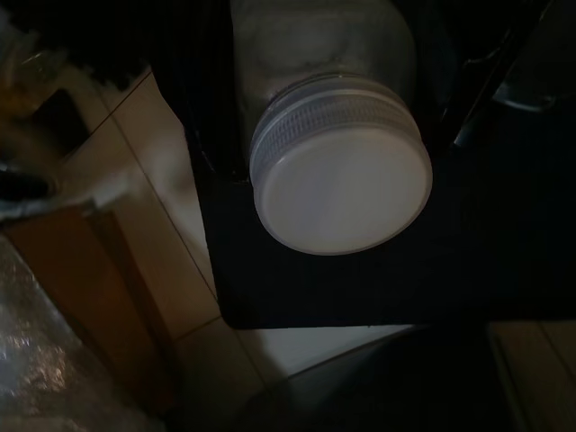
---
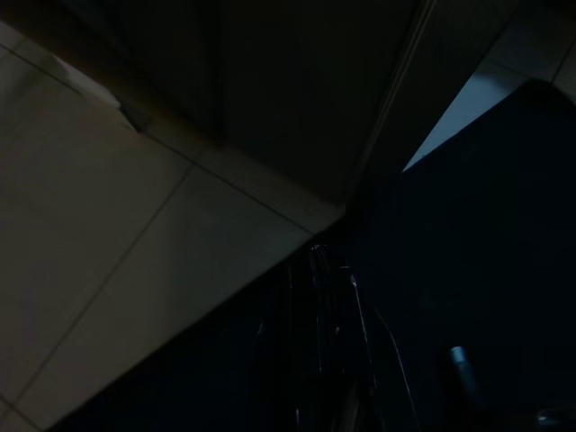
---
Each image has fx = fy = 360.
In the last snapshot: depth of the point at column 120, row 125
Estimated at 851 mm.
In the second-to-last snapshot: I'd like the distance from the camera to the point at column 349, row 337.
I'd say 773 mm.
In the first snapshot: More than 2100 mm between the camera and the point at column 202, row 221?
no
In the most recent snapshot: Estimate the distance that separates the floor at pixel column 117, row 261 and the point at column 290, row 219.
That's roughly 387 mm.
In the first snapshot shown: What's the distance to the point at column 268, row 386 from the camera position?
The point at column 268, row 386 sits about 857 mm away.
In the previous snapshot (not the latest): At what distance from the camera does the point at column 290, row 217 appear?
Around 70 mm.
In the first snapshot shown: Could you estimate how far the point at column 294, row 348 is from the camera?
Close to 826 mm.
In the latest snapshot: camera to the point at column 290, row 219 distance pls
About 767 mm.
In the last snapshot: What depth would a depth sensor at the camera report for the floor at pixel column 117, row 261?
I'd say 778 mm.
